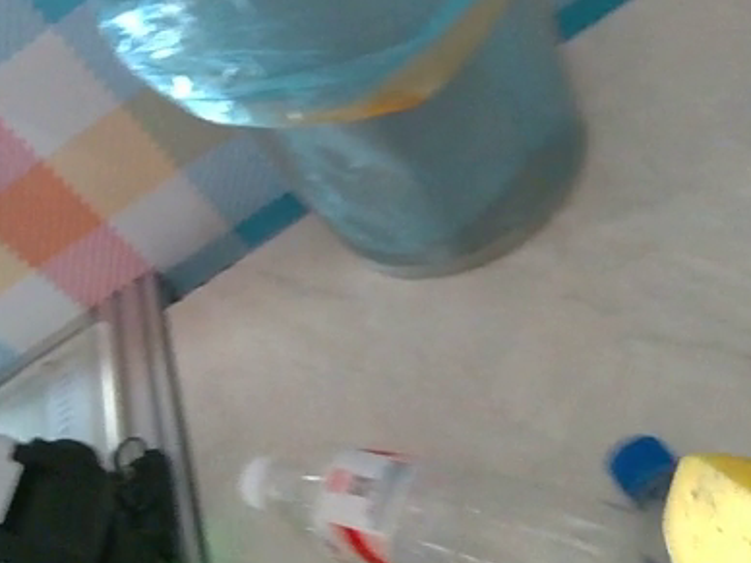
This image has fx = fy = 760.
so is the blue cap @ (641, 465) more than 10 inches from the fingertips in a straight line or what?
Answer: Yes
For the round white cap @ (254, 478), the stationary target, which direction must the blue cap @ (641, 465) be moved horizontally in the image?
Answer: Left
